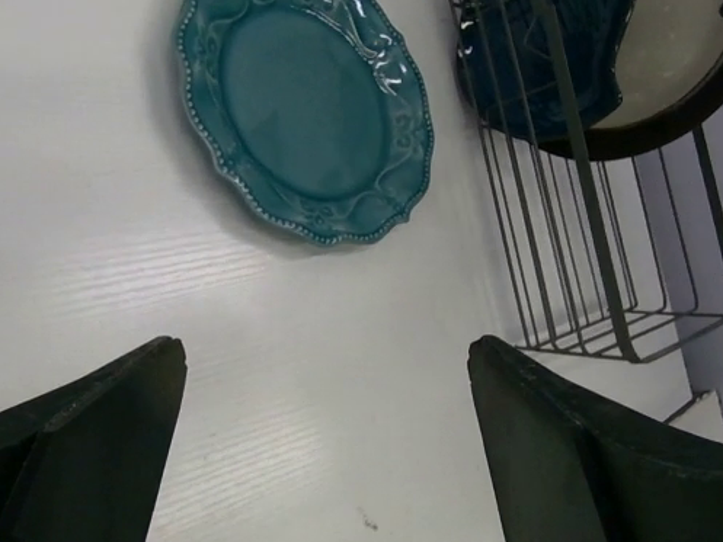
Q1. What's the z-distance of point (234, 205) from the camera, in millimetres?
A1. 338 millimetres.

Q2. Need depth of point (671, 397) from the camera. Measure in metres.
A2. 0.671 metres.

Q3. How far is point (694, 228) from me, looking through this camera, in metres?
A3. 0.735 metres.

